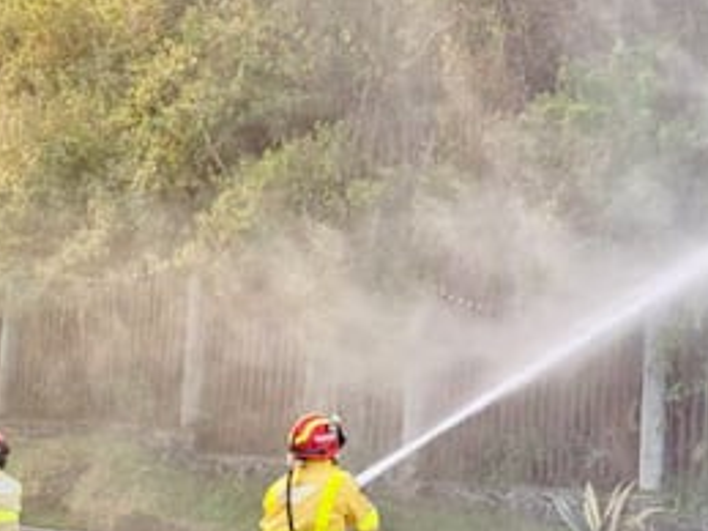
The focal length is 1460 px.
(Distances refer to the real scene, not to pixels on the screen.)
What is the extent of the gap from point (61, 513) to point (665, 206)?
9050 millimetres

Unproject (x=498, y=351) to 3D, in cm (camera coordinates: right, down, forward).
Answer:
(170, 101, 1702)

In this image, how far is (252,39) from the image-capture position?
73.0 feet

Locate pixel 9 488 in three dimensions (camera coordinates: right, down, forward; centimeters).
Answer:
(-201, 131, 872)

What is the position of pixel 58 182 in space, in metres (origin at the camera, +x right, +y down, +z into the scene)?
(-4.66, -1.32, 23.43)

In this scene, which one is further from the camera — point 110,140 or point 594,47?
point 110,140

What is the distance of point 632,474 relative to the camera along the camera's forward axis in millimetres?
15719

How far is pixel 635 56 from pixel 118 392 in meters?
9.17

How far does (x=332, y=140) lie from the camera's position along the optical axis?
2034cm

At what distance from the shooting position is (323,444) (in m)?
6.24

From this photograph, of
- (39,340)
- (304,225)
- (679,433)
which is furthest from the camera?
(39,340)

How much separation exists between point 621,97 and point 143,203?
864 cm

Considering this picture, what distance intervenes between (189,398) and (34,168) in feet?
18.8

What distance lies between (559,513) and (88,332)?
9127mm

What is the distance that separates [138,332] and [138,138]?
345 cm

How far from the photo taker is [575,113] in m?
16.1

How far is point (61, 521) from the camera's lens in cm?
1888

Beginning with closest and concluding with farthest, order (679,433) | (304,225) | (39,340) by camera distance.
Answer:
(679,433) → (304,225) → (39,340)

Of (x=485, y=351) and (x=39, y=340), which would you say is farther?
(x=39, y=340)

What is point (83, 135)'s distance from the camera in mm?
23558

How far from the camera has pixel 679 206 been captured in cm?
1552

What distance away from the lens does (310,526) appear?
6.17 metres

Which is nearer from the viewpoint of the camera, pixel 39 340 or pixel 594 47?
pixel 594 47
